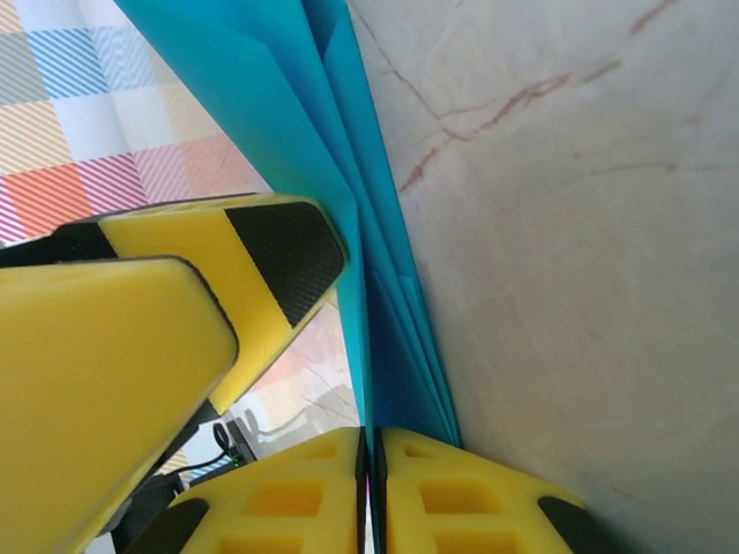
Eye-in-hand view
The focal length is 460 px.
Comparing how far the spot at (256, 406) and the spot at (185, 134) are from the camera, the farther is the spot at (256, 406).
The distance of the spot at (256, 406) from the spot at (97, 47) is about 551 mm.
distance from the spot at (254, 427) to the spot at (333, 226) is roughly 338 mm
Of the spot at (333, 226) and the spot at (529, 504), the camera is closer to the spot at (529, 504).
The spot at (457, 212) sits 65 mm from the camera.
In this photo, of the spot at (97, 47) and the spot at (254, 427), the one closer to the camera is the spot at (254, 427).
